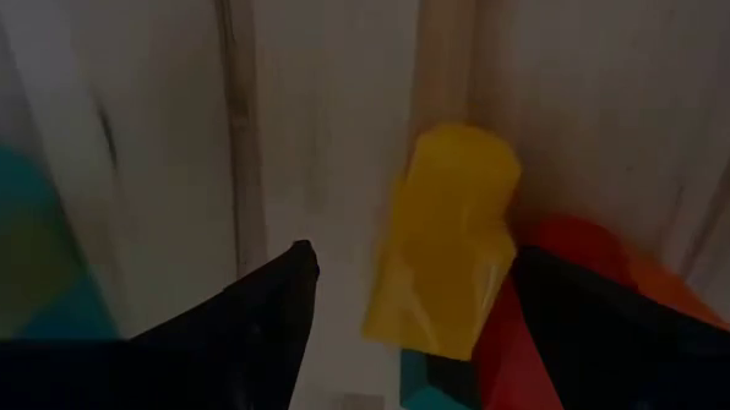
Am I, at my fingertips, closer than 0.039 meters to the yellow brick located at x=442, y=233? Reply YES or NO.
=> YES.
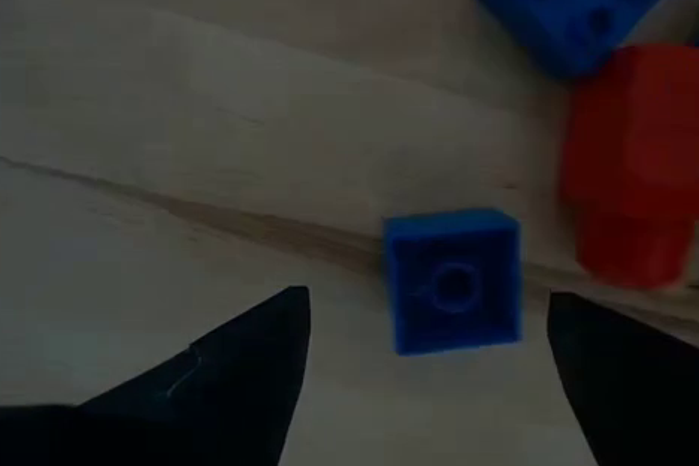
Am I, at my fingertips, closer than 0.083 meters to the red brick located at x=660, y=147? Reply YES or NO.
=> YES.
